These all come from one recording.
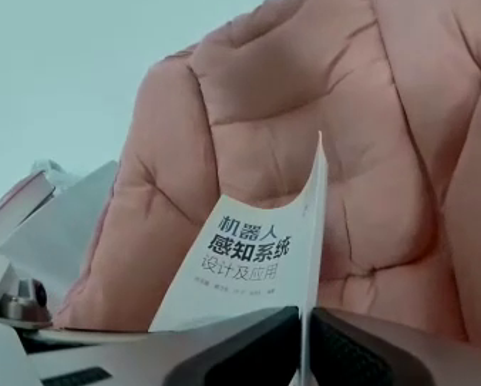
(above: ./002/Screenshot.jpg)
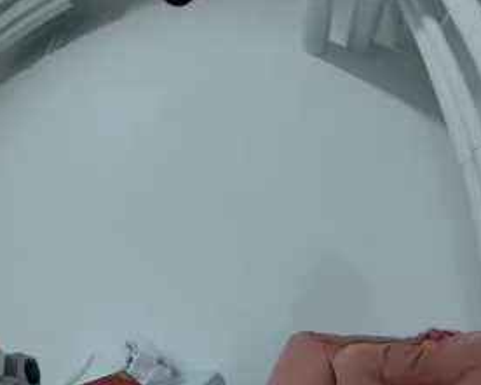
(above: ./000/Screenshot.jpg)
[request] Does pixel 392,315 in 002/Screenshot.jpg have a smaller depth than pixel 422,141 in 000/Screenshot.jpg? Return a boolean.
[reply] True
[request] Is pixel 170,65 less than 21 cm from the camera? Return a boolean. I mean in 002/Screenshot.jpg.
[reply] False
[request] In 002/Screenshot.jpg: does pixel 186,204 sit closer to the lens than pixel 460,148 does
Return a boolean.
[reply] False
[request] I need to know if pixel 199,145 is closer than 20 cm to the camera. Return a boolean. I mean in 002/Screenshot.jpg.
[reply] False
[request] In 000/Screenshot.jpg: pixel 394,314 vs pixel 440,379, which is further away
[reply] Pixel 394,314
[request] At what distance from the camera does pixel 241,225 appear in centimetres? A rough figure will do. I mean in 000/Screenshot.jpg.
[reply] 92 cm
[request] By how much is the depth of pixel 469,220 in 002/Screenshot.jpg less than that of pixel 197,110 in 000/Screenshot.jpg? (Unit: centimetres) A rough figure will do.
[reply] 104 cm
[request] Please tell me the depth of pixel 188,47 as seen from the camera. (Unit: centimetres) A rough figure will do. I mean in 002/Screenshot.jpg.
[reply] 47 cm
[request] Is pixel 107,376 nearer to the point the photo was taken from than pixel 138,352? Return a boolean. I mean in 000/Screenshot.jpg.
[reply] True
